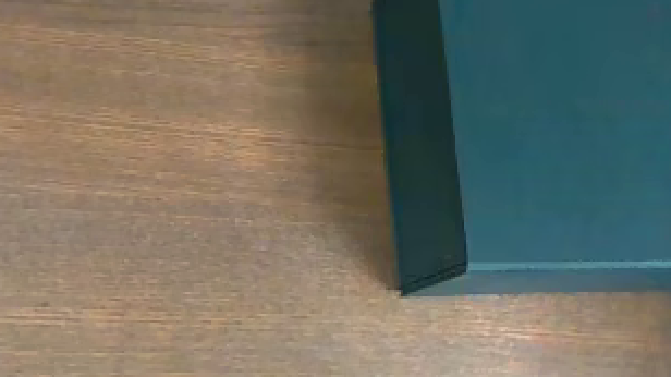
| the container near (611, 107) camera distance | 37.4 cm |
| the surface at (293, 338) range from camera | 38.1 cm |
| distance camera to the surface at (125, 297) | 35.9 cm |
